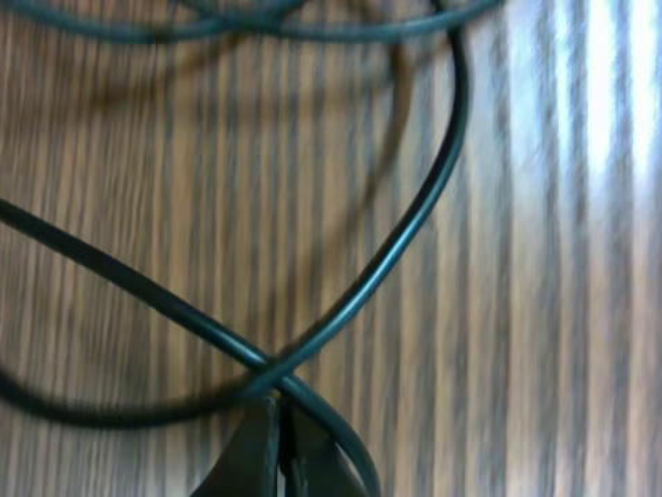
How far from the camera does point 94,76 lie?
0.101 meters

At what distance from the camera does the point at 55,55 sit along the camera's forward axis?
0.328 ft

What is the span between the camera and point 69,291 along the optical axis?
0.327ft

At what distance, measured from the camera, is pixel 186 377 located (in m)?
0.099

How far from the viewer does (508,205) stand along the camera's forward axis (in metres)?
0.103

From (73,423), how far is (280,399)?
0.052 meters

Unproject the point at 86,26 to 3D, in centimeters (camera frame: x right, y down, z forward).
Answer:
(-5.7, -5.2, 9.8)

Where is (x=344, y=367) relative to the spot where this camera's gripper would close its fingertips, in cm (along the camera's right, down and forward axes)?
(1.3, -0.8, 0.7)

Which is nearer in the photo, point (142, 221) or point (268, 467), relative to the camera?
point (268, 467)

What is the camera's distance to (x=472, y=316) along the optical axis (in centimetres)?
10.3

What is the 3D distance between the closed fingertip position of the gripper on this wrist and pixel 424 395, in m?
0.032

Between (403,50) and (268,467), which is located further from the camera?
(403,50)

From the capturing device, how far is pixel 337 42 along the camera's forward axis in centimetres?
10.2

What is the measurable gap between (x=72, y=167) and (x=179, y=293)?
0.132ft

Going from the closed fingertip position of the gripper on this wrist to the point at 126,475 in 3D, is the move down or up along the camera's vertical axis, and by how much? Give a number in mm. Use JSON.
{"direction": "down", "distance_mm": 18}

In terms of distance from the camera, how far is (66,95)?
0.100 metres

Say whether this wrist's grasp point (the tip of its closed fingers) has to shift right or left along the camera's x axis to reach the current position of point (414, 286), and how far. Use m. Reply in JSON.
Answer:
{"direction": "right", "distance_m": 0.029}

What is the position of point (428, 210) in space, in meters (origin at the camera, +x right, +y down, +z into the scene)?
(0.021, -0.008, 0.102)

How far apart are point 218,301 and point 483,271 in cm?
6.0

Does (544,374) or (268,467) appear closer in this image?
(268,467)

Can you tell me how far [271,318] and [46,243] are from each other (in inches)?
2.07

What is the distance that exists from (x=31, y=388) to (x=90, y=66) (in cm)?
7.8

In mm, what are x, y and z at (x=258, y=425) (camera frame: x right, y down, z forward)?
(-12, 30, 74)

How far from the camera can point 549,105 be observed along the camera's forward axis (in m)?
0.103

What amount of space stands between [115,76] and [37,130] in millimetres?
23
